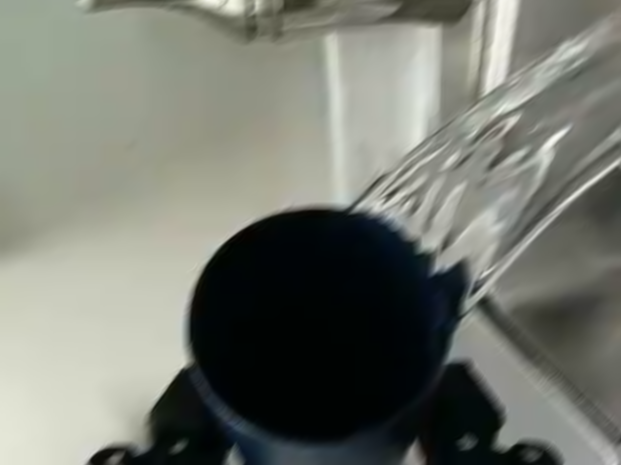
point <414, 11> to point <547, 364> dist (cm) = 29.5
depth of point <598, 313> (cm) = 33.4
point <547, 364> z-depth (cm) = 29.7
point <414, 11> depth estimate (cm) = 29.7
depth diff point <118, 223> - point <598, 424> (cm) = 18.9
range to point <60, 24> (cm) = 34.5
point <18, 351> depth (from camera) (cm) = 46.3
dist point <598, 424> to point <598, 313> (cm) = 12.9
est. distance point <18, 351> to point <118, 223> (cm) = 22.1
